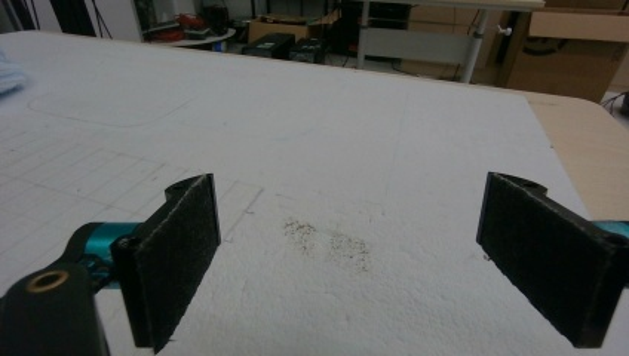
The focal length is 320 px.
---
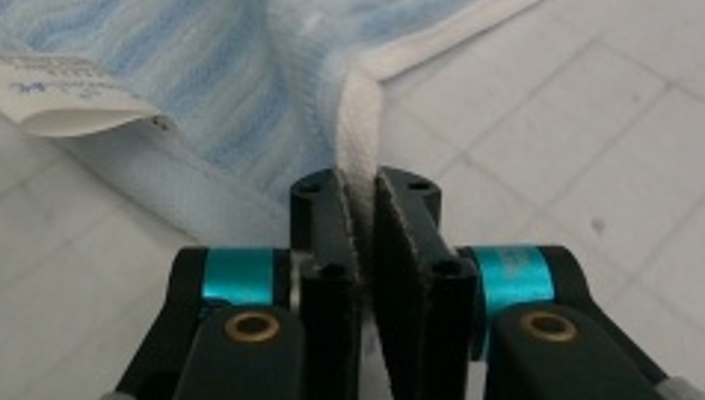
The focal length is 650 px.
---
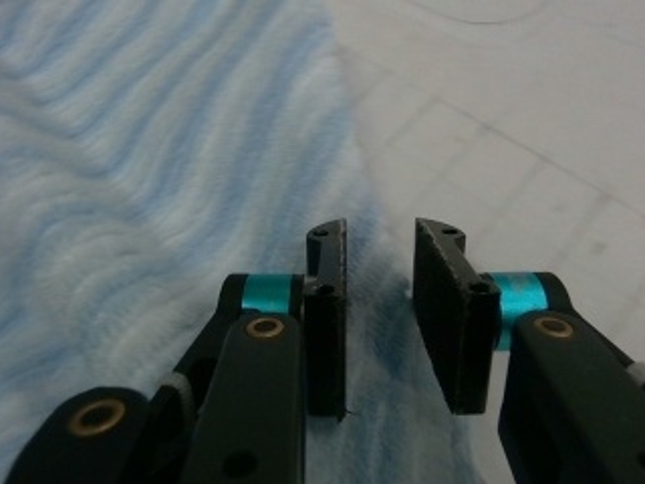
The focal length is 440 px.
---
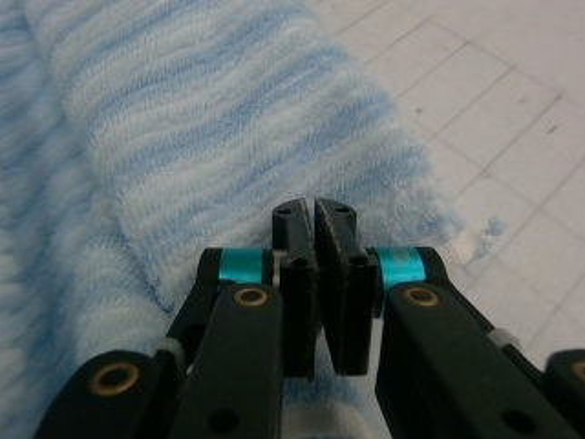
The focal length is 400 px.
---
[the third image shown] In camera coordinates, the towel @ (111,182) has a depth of 12.6 cm.
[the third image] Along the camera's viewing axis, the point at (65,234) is 11.2 cm out.
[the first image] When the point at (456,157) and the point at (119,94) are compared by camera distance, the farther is the point at (119,94).
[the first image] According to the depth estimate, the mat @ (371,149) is 25.2 cm from the camera.
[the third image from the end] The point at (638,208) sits 12.9 cm from the camera.
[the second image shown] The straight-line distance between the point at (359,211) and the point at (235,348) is 4.2 cm.
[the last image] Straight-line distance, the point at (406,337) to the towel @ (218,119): 8.1 cm.
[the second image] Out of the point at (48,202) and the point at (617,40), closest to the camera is the point at (48,202).
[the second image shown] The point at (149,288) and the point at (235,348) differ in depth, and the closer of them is the point at (235,348).
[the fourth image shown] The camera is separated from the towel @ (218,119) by 11.5 cm.
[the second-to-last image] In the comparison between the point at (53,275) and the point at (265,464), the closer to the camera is the point at (265,464).
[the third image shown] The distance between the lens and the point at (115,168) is 13.0 cm.
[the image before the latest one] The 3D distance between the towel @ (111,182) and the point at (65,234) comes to 2.2 cm.
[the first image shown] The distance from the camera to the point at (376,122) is 29.0 cm.
